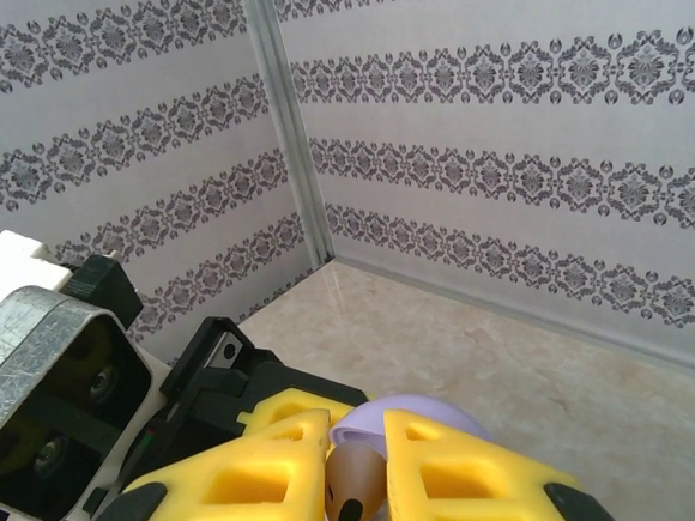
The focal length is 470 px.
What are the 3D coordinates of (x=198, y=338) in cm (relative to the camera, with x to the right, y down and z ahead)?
(-5.6, 2.9, 17.7)

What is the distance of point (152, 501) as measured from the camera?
61 mm

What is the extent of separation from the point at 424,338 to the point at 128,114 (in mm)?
542

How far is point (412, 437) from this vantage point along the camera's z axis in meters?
0.080

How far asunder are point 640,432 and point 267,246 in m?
0.665

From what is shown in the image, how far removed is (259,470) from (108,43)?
2.399ft

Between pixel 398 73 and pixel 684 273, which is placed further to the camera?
pixel 398 73

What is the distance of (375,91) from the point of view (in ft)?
2.353

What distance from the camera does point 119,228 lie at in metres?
0.712

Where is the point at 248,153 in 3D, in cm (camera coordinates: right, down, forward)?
(-17.6, -19.0, 84.0)

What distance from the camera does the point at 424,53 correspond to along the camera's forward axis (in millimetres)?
626

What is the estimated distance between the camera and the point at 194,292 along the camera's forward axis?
82.9cm

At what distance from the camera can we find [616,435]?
49.7 centimetres

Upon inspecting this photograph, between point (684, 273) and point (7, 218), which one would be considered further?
point (7, 218)

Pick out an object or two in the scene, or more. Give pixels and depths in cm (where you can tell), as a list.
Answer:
- earbud (355,490): 9.1 cm
- case lid (412,403)

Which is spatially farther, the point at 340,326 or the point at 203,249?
the point at 203,249

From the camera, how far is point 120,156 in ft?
2.263

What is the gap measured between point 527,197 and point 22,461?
61.4 centimetres
